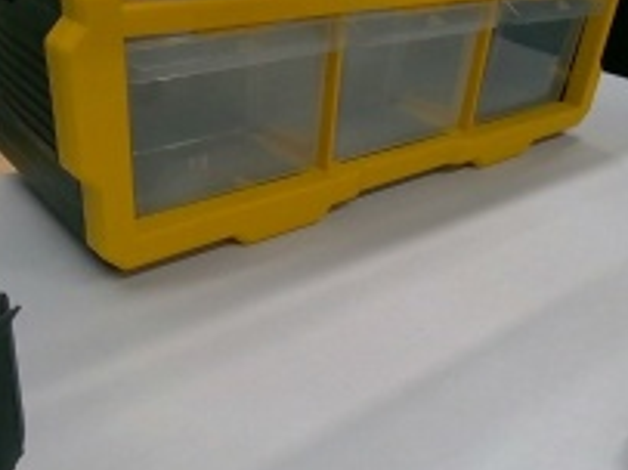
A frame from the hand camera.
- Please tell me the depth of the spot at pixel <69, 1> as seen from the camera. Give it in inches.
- 9.5 in.
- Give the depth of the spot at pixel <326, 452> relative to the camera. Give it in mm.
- Its depth is about 226 mm.
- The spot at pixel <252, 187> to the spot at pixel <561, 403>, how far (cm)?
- approx 17.6 cm
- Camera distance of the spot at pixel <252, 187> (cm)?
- Roughly 34.4 cm.
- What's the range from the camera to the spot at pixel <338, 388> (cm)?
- Estimated at 25.6 cm.
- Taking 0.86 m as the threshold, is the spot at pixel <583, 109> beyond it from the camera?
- no
